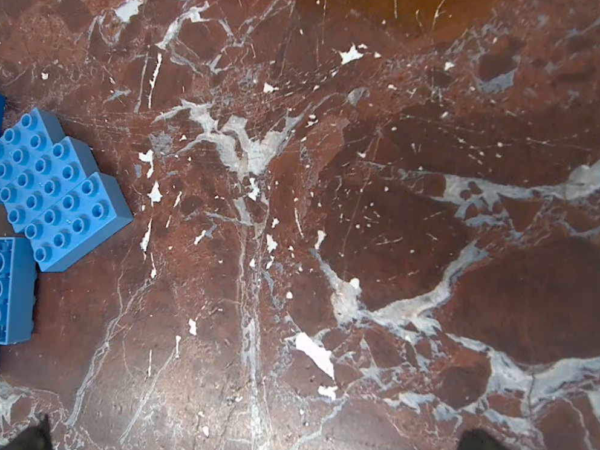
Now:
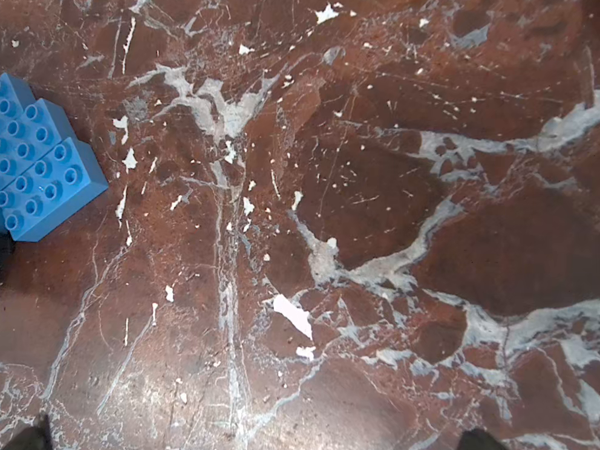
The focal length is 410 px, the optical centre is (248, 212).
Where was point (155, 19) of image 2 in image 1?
[181, 56]
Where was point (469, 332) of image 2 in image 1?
[493, 379]
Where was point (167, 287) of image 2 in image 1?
[191, 320]
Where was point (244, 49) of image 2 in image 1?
[268, 88]
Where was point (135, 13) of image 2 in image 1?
[161, 49]
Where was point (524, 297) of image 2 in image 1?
[549, 345]
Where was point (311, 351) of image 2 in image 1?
[333, 390]
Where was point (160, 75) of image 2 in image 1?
[185, 111]
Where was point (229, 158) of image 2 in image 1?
[253, 195]
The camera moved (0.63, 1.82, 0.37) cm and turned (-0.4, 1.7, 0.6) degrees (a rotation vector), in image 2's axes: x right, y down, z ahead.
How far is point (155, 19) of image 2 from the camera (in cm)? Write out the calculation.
Match in image 1: (181, 56)
Lens distortion: small, but non-square pixels can throw off triangulation
Depth by eye ~ 26.1 cm
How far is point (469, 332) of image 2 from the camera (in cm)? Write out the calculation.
Match in image 1: (493, 379)
Lens distortion: small, but non-square pixels can throw off triangulation
Depth by eye ~ 19.8 cm
